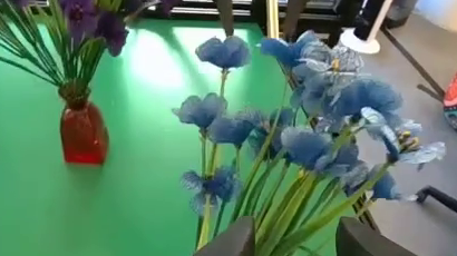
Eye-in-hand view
1. Give your best guess for how wide the red vase at pixel <85, 133> is.
5.9 cm
